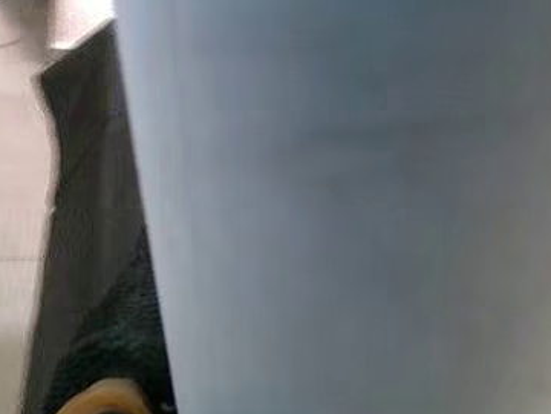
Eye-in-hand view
Let me know the depth of the surface at (x=211, y=374). Round it.
7 cm.
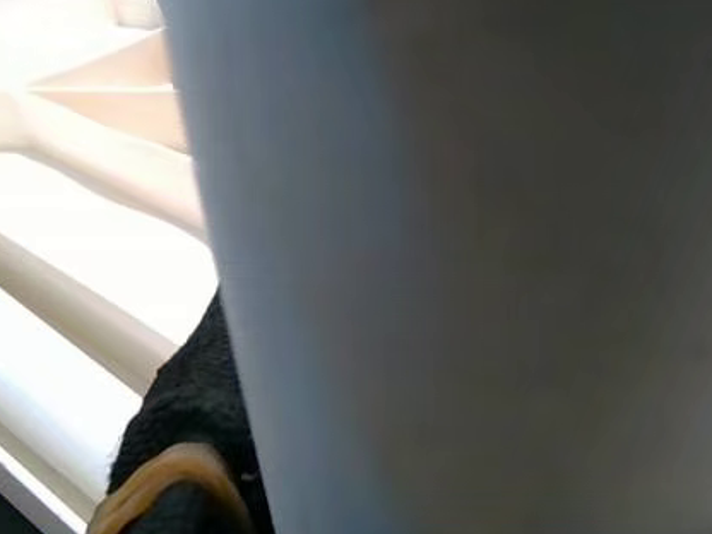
Let me know the depth of the surface at (x=392, y=83). Round it.
5 cm.
